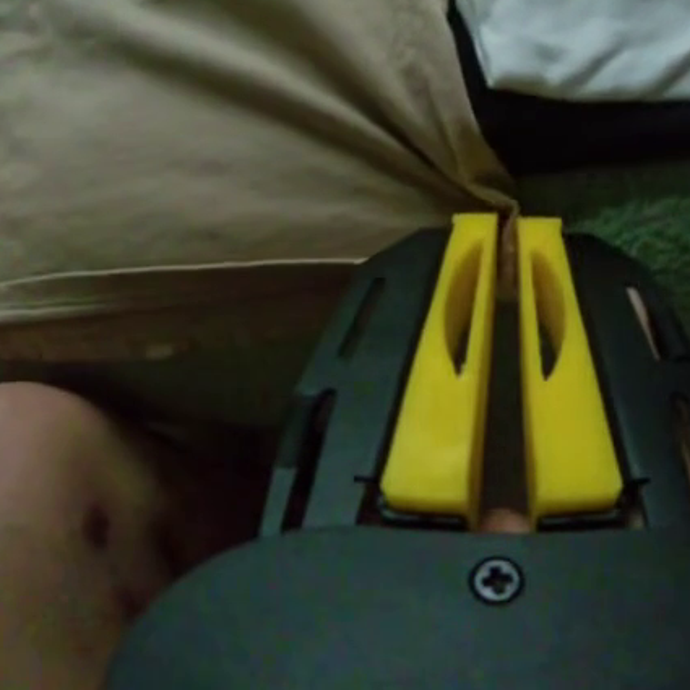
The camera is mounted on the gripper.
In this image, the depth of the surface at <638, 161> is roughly 14 centimeters.
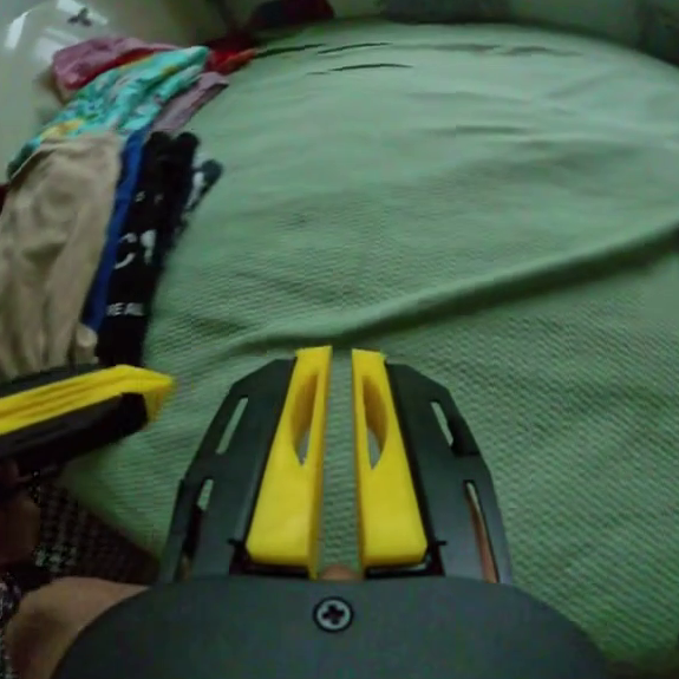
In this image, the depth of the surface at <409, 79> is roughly 54 centimeters.
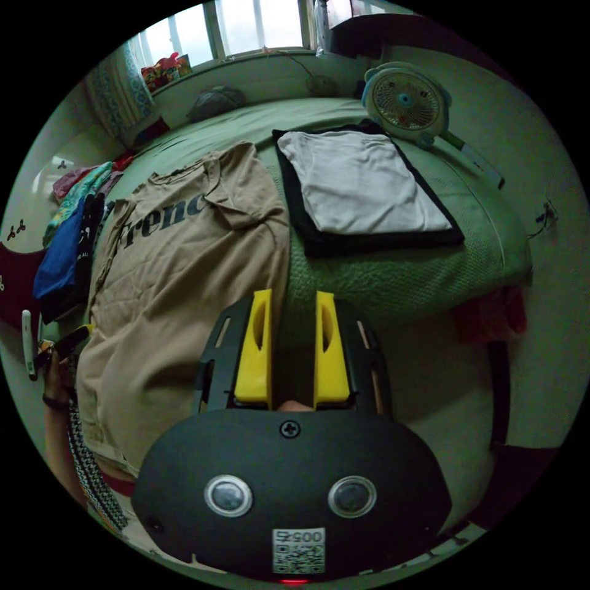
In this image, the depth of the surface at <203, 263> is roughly 22 centimeters.
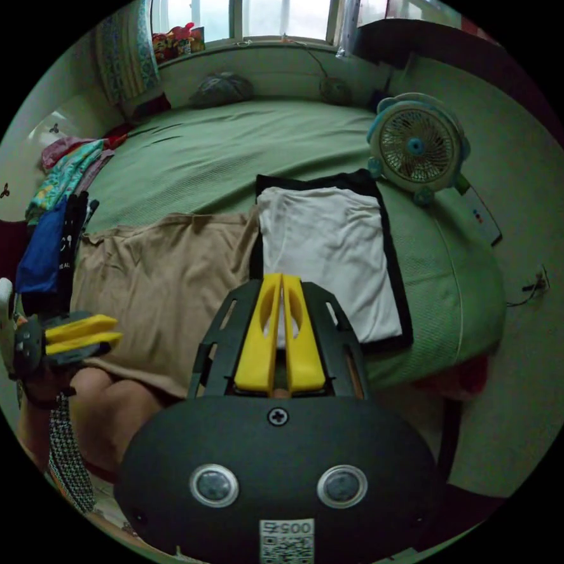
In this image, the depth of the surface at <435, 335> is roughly 29 centimeters.
